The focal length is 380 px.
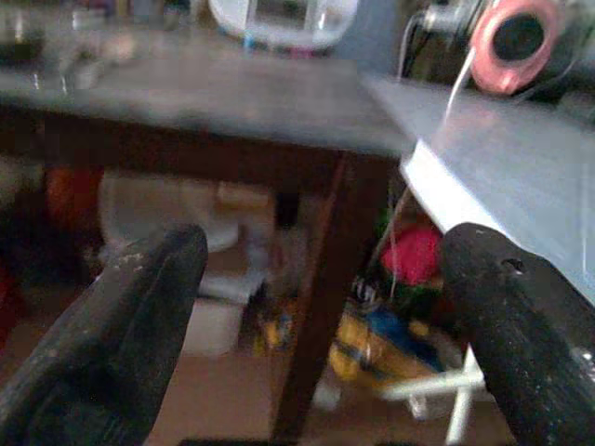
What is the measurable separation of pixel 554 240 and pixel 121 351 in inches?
12.73

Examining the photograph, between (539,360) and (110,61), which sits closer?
(539,360)

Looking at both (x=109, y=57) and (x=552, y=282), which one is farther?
(x=109, y=57)

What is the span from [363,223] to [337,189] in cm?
6.4

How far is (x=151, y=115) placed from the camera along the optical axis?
1.306 ft

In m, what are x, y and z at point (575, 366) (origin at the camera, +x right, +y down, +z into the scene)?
(0.042, 0.023, 0.060)

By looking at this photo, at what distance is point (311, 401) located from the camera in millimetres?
773

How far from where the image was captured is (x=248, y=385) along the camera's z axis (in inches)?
33.72

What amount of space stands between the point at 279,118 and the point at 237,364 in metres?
0.665

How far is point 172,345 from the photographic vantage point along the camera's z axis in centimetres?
7.7

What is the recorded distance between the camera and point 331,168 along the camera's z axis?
44.9 cm

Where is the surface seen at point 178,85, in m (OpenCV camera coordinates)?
(-0.153, -0.165, 0.455)

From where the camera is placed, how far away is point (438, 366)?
2.954 ft

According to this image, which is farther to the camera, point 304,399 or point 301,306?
point 304,399

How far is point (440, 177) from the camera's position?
1.218ft

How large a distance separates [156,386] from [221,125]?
368 mm

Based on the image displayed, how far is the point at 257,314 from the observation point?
0.997m

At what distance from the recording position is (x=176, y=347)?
0.259 ft

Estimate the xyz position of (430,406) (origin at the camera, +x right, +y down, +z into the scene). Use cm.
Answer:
(29.8, 43.9, 89.6)

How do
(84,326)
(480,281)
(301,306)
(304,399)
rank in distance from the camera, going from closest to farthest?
1. (84,326)
2. (480,281)
3. (301,306)
4. (304,399)

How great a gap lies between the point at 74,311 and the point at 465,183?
0.344 meters

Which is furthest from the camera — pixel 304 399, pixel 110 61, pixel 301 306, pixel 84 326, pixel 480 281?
pixel 304 399

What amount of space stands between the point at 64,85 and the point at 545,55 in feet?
2.452
